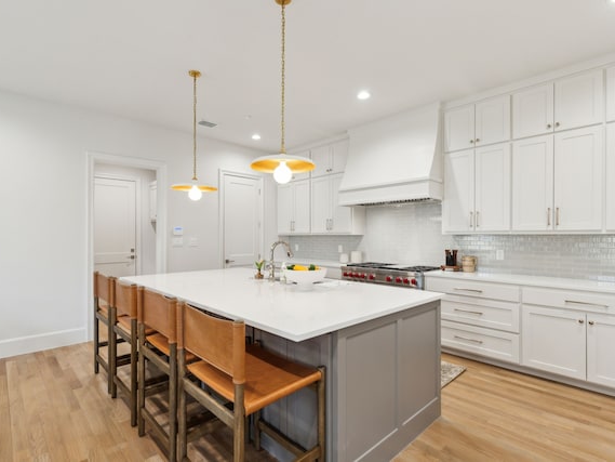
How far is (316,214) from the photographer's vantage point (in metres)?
5.29

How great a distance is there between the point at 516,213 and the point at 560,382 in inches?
59.9

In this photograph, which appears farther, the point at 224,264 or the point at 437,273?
the point at 224,264

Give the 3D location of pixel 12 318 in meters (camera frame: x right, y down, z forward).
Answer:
(-3.11, 0.92, 3.40)

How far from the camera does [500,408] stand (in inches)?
98.9

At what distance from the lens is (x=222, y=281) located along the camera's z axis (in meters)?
2.78

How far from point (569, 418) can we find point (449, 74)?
2891mm

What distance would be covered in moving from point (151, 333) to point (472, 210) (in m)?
3.29

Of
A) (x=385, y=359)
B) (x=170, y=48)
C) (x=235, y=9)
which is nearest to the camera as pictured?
(x=385, y=359)

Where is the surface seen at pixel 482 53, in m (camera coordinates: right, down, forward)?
(1.43, -1.45, 2.80)

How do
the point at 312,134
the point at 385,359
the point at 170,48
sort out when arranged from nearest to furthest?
the point at 385,359, the point at 170,48, the point at 312,134

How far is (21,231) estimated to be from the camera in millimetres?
3437

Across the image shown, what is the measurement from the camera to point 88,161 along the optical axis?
3.86m

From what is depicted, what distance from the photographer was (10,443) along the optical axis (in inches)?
77.9

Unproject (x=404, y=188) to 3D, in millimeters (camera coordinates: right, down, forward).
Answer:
(1106, -482, 3872)

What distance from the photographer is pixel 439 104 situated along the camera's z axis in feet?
12.3

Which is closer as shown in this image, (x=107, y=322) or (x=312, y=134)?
(x=107, y=322)

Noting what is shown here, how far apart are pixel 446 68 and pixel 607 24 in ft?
3.47

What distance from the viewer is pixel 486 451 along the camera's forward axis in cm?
203

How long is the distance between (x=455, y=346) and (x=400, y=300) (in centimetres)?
195

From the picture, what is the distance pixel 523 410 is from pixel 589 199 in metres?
1.83

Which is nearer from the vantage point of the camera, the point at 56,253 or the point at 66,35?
the point at 66,35

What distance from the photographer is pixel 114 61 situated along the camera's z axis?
2788 mm
